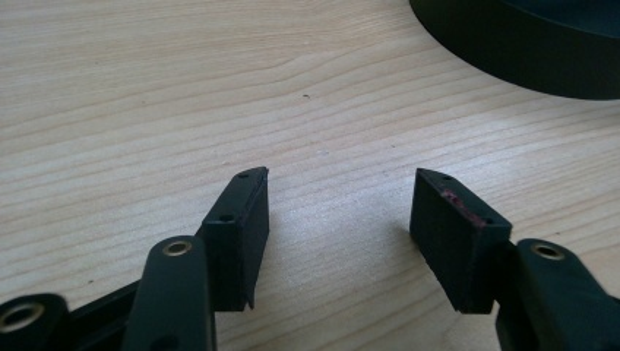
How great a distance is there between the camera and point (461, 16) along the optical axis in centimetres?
14.4

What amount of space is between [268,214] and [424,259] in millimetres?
54

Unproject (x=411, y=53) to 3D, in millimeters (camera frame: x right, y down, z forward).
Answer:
(50, -61, 157)

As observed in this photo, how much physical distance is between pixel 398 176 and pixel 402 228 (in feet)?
0.069

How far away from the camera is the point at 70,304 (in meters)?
0.095

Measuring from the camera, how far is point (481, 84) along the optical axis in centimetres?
14.7

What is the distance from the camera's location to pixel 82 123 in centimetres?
12.9

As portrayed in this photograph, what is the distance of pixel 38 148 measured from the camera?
0.402 ft

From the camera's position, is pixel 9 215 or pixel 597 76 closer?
pixel 9 215

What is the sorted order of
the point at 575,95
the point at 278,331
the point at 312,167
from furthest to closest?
the point at 575,95, the point at 312,167, the point at 278,331

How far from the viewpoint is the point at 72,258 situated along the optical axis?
0.334 feet

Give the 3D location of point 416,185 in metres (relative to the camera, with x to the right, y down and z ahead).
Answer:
(0.030, 0.003, 0.090)

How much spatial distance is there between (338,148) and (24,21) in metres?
0.174

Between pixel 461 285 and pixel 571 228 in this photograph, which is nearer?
pixel 461 285

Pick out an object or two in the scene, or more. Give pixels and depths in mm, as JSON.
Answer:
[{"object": "black tray", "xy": [540, 50], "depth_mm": 131}]

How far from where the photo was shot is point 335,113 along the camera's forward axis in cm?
13.6

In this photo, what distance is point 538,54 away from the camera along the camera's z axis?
132mm

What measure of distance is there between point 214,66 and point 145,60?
0.033 metres
